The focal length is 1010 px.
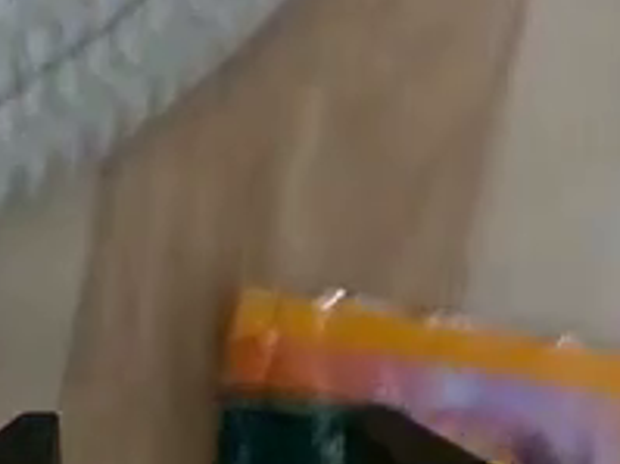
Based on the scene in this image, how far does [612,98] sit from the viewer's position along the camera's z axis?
12.8 centimetres

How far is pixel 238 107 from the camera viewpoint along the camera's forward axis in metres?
0.113

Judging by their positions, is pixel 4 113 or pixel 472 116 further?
pixel 472 116

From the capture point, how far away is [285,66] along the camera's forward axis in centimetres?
11.4

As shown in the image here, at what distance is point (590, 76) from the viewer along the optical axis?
0.127 m

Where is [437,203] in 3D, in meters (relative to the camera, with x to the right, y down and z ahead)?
(0.014, -0.003, 0.123)

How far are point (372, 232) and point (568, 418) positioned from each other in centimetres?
3.6

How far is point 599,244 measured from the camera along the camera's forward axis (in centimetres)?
13.1

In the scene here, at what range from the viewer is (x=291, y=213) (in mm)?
117

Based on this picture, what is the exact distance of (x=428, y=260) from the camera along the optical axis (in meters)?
0.123

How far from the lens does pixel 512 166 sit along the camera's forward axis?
12.5 centimetres

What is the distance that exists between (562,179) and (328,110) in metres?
0.030

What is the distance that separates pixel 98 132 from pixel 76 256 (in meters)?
0.014

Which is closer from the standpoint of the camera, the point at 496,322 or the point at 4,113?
the point at 4,113

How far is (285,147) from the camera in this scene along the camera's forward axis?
116mm

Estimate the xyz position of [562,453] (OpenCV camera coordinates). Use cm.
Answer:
(3.1, 2.8, 13.2)

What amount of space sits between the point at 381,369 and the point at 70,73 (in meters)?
0.051

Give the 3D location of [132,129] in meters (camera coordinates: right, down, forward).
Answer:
(-0.019, -0.011, 0.108)

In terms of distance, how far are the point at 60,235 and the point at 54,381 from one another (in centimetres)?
1.7

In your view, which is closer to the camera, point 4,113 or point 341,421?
point 4,113
